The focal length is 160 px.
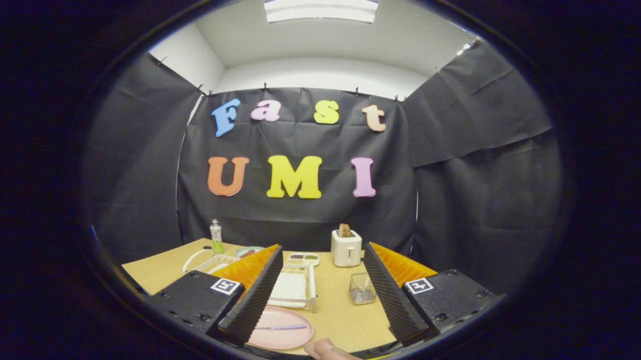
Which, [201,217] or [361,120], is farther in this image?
[361,120]

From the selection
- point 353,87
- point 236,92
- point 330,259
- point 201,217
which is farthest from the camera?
point 353,87

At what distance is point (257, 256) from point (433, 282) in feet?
0.432

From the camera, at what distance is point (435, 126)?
32.19 inches

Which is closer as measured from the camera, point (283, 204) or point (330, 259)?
point (330, 259)

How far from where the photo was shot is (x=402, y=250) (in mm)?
1024

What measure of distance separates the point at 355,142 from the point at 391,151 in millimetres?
298

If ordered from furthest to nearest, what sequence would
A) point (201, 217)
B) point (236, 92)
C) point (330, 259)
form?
1. point (236, 92)
2. point (201, 217)
3. point (330, 259)

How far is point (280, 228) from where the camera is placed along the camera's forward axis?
3.096ft

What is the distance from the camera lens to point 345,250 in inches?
25.77

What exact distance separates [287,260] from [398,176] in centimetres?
96.3

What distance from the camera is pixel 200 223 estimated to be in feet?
2.736

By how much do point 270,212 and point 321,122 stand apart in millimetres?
785

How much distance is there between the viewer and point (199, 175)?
2.824 feet

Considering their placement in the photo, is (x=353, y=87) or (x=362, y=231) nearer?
(x=362, y=231)

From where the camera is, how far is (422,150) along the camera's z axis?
983mm

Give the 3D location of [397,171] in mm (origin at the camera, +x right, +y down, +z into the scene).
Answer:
(534, -110, 1101)

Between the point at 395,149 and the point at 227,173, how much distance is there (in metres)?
1.226

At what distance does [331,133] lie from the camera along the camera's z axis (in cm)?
108.5

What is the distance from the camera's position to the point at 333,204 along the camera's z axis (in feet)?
3.318

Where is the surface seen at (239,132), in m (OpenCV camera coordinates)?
(-0.601, -0.416, 0.966)

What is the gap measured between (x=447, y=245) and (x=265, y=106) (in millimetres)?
1628

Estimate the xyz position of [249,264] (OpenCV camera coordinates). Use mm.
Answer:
(-58, 71, 98)
